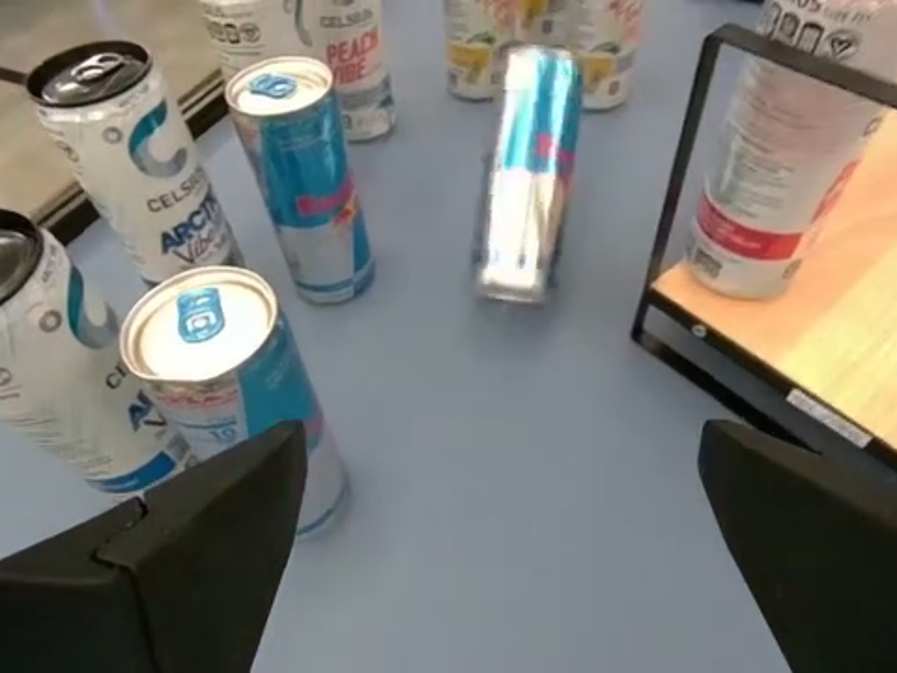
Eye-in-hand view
Question: How far away is the blue can seen at (x=527, y=178) from the hand's fingertips? Reply in plain English.
Answer: Distance from the fingertips to the blue can seen at (x=527, y=178): 25.9 cm.

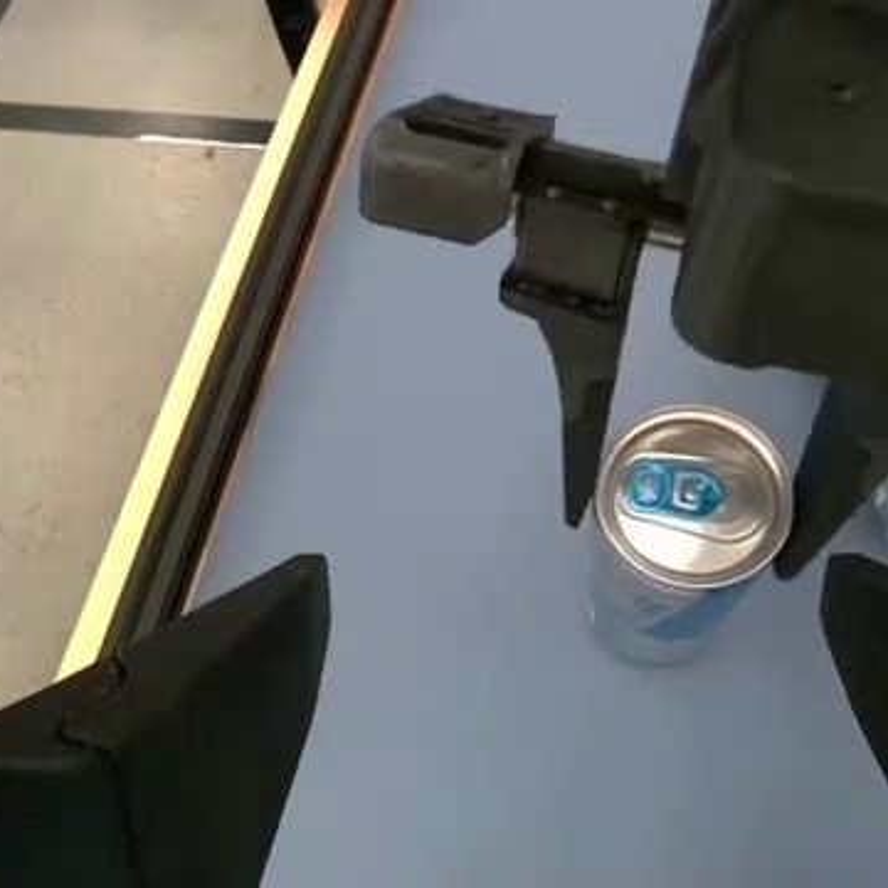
Question: How far away is the upright can seen at (x=696, y=534) from the hand's fingertips? Reply in plain English.
Answer: Distance from the fingertips to the upright can seen at (x=696, y=534): 11.1 cm.

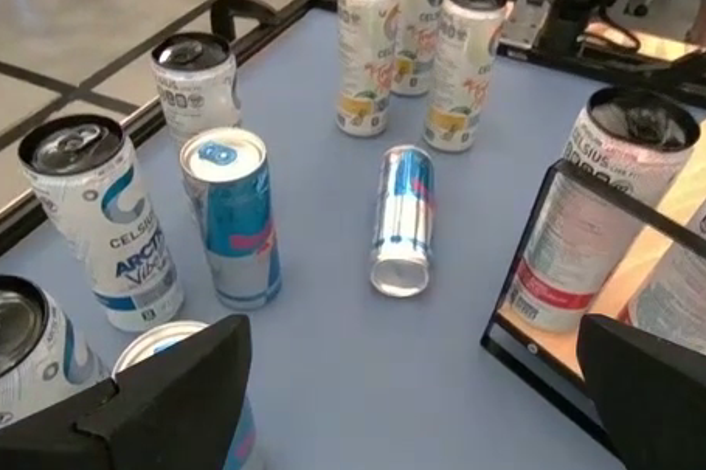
Question: How far away is the blue cans seen at (x=228, y=213) from the hand's fingertips? Reply in plain English.
Answer: Distance from the fingertips to the blue cans seen at (x=228, y=213): 22.6 cm.

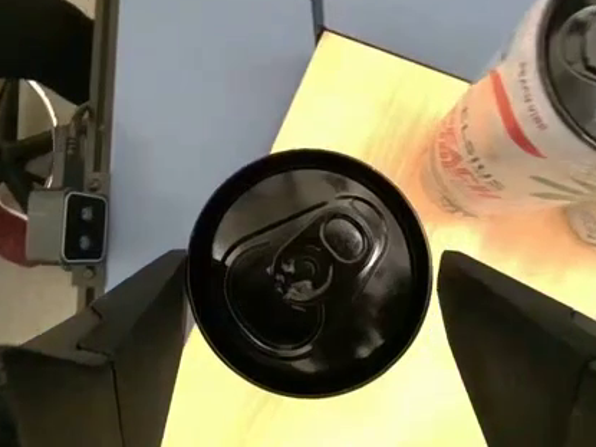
Question: How far away is the newest can seen at (x=306, y=270) from the hand's fingertips? Reply in plain English.
Answer: Distance from the fingertips to the newest can seen at (x=306, y=270): 0.4 cm.

